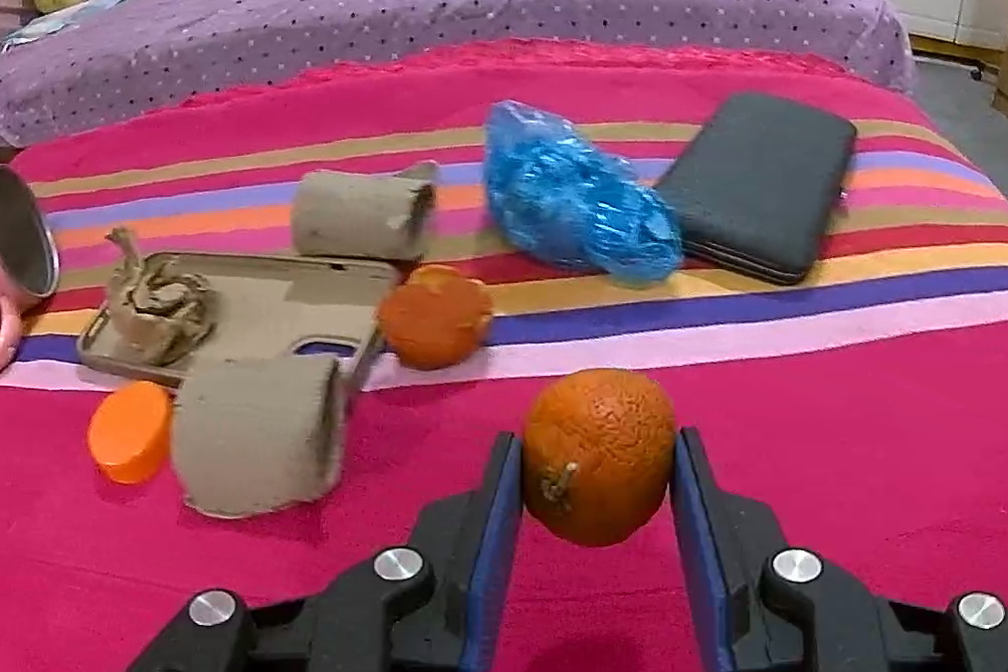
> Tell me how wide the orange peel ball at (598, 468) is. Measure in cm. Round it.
3 centimeters.
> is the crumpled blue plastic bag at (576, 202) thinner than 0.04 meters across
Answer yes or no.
No.
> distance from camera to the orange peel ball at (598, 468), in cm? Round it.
11 centimeters.
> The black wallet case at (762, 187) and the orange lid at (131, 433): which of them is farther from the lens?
The black wallet case.
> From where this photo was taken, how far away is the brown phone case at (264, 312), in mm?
231 millimeters.
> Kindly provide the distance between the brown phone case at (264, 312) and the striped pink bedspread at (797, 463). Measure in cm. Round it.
21 centimeters.
